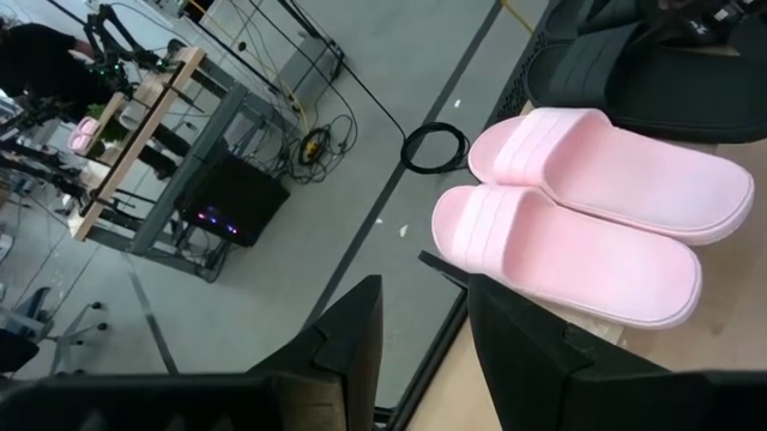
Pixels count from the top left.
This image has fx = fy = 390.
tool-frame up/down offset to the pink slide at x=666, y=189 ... 0.03 m down.
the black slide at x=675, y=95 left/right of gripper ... Right.
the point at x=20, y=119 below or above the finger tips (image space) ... Above.
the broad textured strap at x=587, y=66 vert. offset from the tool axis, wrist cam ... 0.07 m up.
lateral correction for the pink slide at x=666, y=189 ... Right.
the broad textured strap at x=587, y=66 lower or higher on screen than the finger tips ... Higher.
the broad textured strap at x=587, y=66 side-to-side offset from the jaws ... 0.19 m to the right.
